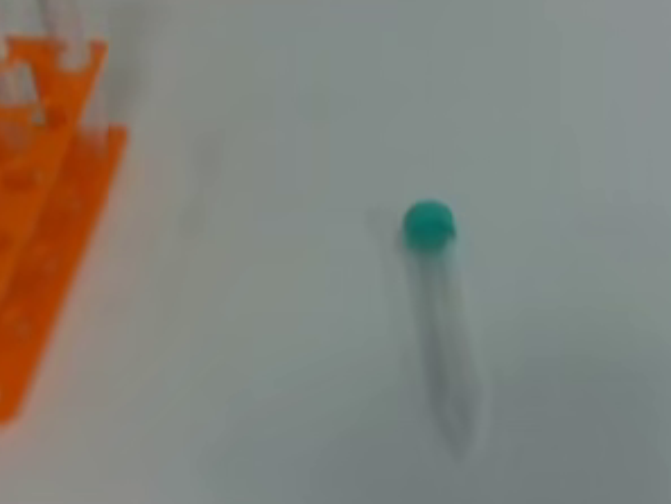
For the surface at (595, 462) versus the surface at (547, 206), the deeper object is the surface at (547, 206).
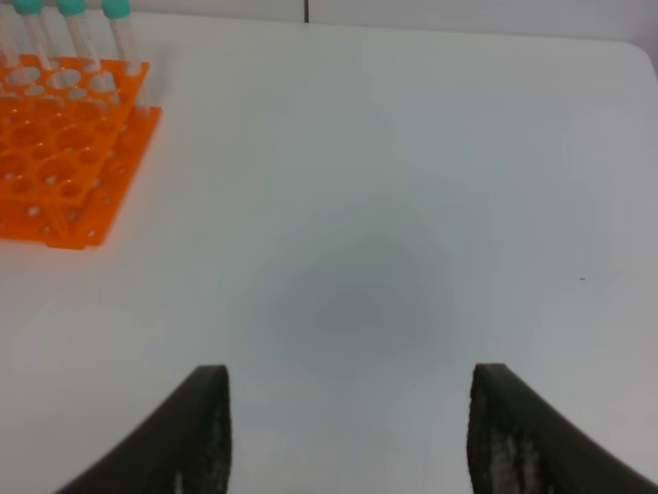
For the surface at (458, 284) versus the surface at (529, 132), the deeper object is the surface at (529, 132).
